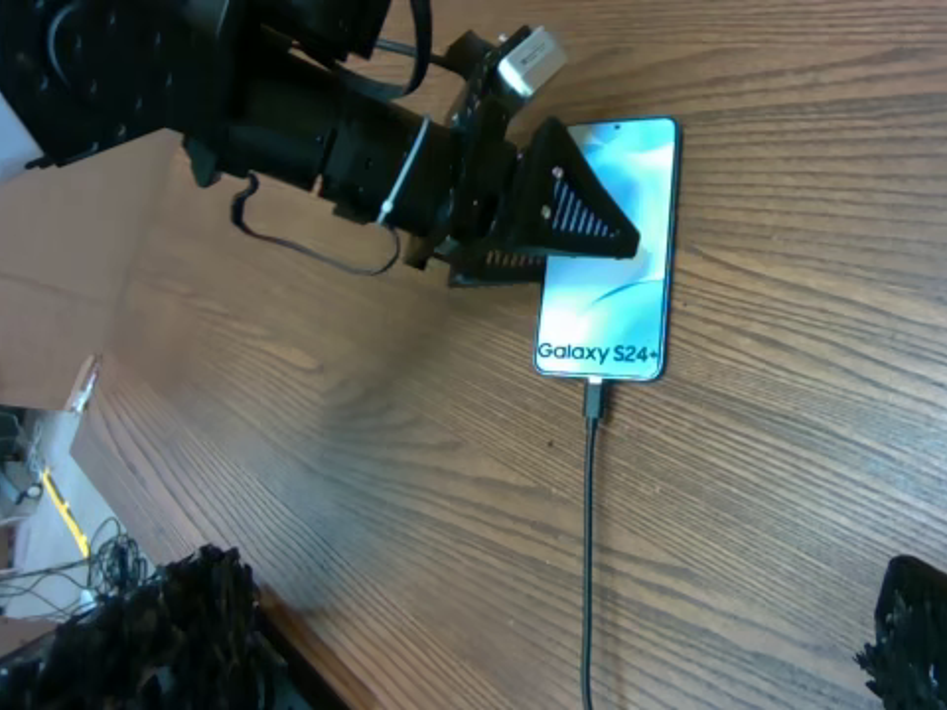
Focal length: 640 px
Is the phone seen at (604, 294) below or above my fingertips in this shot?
In the shot, the phone seen at (604, 294) is above the fingertips.

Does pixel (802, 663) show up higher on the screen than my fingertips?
No.

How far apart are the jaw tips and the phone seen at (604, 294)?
The fingertips are 291 mm from the phone seen at (604, 294).

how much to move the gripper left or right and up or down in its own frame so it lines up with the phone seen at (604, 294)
To center the phone seen at (604, 294) on the tool axis, the gripper moves 18 mm right and 55 mm down.

